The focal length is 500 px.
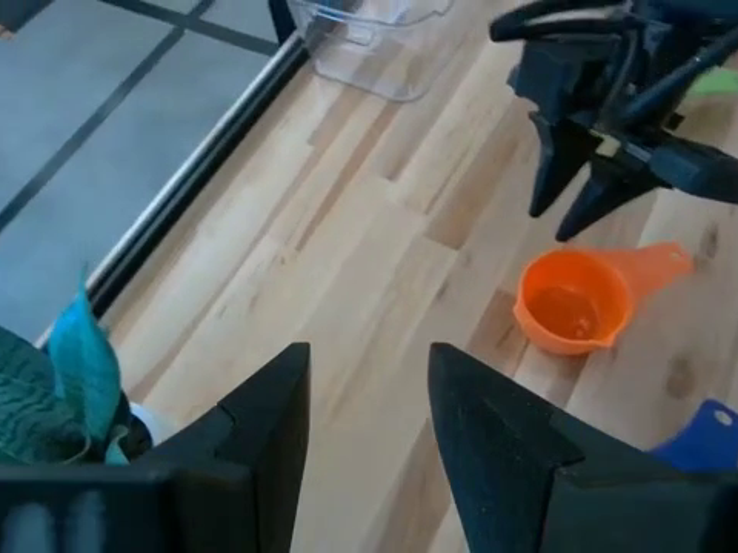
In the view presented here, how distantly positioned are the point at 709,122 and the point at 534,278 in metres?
0.264

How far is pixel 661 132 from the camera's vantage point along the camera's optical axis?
12.11 inches

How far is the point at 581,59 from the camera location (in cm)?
28.7

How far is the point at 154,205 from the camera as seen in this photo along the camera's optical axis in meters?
0.510

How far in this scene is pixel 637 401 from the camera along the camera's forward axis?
39.5 cm

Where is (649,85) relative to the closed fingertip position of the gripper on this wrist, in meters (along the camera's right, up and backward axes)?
(0.162, 0.132, -0.194)

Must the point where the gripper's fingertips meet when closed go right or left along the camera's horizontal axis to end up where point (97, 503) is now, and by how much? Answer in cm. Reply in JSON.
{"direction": "left", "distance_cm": 2.1}

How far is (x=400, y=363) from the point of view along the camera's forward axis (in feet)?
1.394

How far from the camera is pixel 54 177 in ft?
5.603

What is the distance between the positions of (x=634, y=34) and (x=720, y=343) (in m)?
0.252

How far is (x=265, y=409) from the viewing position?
72 millimetres

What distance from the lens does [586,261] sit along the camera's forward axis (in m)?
0.404

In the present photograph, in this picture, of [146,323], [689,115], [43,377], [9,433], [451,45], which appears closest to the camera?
[9,433]

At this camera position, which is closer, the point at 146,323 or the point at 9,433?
the point at 9,433

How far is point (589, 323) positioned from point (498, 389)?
1.234 ft

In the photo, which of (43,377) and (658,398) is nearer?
(43,377)

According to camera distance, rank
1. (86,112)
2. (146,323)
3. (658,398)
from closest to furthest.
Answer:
(658,398)
(146,323)
(86,112)

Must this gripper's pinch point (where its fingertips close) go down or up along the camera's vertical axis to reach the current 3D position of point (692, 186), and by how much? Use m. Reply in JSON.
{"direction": "up", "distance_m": 0.067}

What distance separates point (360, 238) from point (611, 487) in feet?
1.435

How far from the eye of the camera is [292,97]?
1.896 feet

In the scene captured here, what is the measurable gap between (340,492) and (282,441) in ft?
1.128

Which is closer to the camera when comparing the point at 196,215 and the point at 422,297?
the point at 422,297

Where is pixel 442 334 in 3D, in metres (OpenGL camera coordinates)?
(0.062, -0.050, -0.433)

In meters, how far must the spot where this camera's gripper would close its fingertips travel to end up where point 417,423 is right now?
0.310

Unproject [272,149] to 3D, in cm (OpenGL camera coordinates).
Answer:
(-10.7, 14.0, -54.6)

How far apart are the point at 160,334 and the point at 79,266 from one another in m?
1.291

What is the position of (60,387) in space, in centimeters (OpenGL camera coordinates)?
(-18.1, -6.6, -27.8)
